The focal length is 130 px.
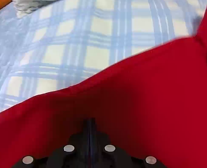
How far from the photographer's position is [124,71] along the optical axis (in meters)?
0.13

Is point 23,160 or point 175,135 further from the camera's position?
point 175,135

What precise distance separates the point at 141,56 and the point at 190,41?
68 millimetres

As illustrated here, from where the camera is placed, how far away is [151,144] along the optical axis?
0.327 feet

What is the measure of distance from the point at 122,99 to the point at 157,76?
4.3 centimetres

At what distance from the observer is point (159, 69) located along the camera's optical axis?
0.13 metres

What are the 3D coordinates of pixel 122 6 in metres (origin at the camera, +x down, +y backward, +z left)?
(-0.123, -0.183, -0.033)

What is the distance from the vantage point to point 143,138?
0.10 meters

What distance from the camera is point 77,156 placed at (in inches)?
2.85

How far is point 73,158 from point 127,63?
105mm

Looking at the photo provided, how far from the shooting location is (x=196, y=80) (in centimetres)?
11.2

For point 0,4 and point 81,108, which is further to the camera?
point 0,4

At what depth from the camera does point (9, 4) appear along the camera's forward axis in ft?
1.41

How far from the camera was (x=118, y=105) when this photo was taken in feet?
0.39

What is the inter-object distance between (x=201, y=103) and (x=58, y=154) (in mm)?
132

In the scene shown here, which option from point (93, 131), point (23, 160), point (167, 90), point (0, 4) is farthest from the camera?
point (0, 4)

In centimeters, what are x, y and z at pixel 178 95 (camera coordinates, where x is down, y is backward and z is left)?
(1.0, -11.4, -7.3)

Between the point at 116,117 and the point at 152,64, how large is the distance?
0.07 meters

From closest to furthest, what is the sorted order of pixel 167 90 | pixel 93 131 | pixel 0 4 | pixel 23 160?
pixel 23 160 → pixel 93 131 → pixel 167 90 → pixel 0 4

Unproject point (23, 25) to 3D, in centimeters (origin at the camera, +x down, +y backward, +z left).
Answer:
(-16.3, -28.8, 21.3)

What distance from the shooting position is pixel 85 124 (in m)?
0.10

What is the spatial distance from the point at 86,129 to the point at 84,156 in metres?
0.03

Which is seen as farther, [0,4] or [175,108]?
[0,4]
